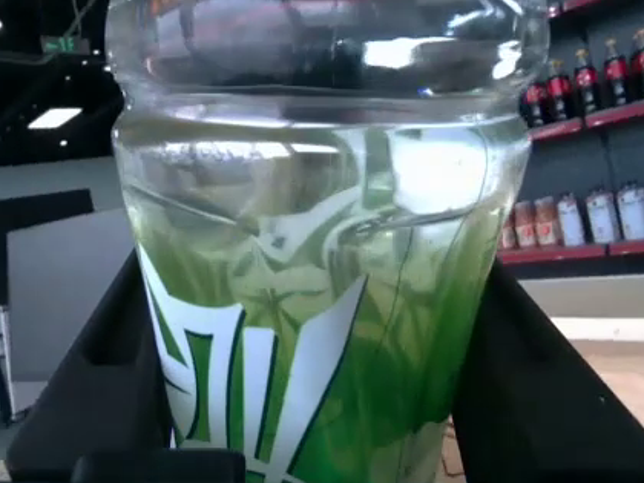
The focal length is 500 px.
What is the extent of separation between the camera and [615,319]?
41.7 centimetres

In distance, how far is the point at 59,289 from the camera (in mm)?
844

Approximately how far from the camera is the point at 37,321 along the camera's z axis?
855mm

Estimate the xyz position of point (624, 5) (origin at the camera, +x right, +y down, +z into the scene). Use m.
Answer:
(0.904, -0.713, 1.625)

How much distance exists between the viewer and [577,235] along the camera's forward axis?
67.71 inches

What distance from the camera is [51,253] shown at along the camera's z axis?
84.6 cm

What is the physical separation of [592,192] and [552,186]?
0.407ft

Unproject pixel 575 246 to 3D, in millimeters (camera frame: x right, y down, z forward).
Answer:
(800, 15, 1717)

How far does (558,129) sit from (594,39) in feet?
0.956

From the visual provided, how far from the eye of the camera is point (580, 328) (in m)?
0.432

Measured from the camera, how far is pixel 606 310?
0.441 metres

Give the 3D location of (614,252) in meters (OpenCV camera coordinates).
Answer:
(0.888, 0.033, 1.665)

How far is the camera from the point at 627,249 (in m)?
1.641

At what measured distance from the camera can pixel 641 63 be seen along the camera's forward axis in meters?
1.599
